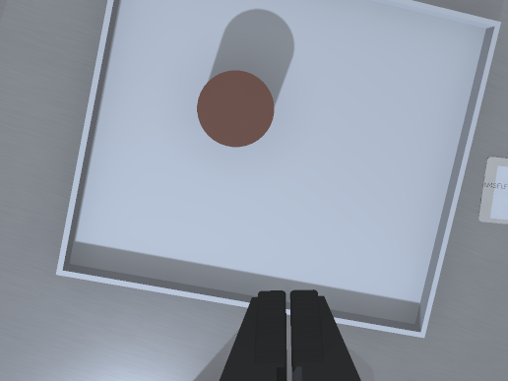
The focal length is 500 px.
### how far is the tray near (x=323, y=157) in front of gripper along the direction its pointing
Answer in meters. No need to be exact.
Close to 0.25 m.

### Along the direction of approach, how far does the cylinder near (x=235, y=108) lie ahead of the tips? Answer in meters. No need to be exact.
That'd be 0.23 m.

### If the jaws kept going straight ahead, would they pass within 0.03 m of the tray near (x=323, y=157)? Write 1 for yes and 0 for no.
0

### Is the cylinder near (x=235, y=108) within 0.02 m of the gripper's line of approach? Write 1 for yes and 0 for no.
0

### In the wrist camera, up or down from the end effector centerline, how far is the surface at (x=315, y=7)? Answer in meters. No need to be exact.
Moving 0.05 m up aligns it.

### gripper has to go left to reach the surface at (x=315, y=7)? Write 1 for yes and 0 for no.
0

